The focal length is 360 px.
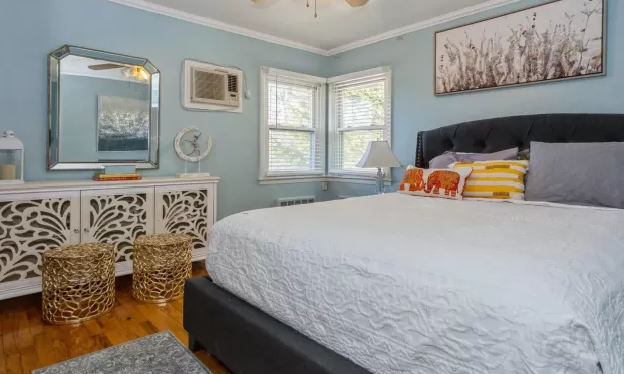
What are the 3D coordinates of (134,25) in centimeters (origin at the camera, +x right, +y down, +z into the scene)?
(-152, -140, 317)

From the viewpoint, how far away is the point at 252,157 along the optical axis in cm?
394

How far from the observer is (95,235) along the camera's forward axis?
2.75m

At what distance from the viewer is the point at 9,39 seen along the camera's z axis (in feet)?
8.79

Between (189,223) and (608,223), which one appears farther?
(189,223)

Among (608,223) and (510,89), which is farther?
(510,89)

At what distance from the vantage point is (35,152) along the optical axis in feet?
9.17

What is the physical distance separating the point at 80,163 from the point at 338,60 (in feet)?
9.73

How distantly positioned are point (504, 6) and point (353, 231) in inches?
107

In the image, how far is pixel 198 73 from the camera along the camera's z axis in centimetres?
349

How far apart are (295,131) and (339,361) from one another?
11.1 ft

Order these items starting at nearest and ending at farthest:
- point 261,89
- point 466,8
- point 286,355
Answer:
point 286,355 → point 466,8 → point 261,89

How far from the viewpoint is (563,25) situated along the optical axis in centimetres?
258

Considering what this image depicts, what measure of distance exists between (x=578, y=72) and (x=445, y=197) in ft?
4.47

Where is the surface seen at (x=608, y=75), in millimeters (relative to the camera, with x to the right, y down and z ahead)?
(2094, -786, 2420)

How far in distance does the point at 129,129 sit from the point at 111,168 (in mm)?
433

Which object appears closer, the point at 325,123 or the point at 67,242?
the point at 67,242

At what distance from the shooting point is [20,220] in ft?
8.15

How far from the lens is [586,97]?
8.31 feet

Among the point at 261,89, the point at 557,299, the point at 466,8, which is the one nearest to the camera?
the point at 557,299

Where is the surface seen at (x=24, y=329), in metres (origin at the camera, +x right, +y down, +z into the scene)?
(-1.72, 0.85, 2.27)

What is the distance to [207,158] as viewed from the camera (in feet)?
11.9

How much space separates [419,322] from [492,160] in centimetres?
206
